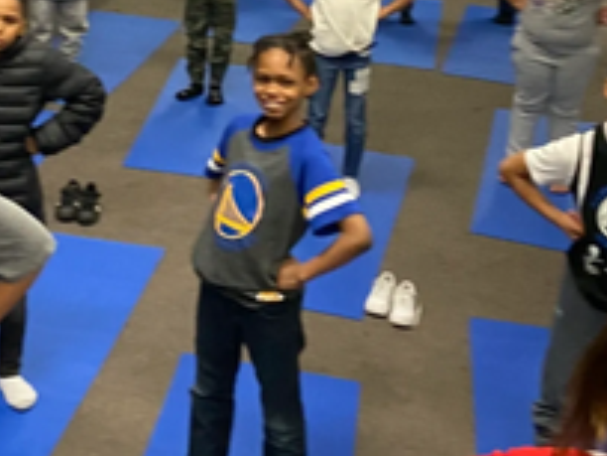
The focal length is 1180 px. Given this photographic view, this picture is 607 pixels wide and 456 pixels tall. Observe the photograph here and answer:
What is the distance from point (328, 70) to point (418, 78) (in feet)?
7.69

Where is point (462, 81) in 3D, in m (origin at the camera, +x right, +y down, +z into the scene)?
(1.08, -0.99, 8.23)

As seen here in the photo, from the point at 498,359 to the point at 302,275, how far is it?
186 centimetres

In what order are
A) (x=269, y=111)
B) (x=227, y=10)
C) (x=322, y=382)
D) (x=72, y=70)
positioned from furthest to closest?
1. (x=227, y=10)
2. (x=322, y=382)
3. (x=72, y=70)
4. (x=269, y=111)

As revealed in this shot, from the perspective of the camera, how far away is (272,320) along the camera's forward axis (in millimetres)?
3331

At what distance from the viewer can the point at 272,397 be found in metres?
3.47

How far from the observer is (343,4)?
5.86 metres

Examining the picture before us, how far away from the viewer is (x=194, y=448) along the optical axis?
367 cm

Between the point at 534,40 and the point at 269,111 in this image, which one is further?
the point at 534,40

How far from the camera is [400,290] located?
17.0 ft

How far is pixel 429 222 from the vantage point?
6110 millimetres

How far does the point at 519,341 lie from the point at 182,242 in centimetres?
163

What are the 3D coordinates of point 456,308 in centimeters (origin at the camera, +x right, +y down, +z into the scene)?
(68, 36, 528)

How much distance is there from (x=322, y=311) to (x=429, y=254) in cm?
86

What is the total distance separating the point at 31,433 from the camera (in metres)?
4.04

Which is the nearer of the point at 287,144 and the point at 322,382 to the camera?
the point at 287,144

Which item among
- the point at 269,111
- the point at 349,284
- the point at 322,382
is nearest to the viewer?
the point at 269,111

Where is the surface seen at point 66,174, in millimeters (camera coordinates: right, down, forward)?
(-1249, -282, 6248)

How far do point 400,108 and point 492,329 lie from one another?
2826mm

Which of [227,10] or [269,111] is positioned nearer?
[269,111]

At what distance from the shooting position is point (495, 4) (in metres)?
10.0

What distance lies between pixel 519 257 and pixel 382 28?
12.7 feet

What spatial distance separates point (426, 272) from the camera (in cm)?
559
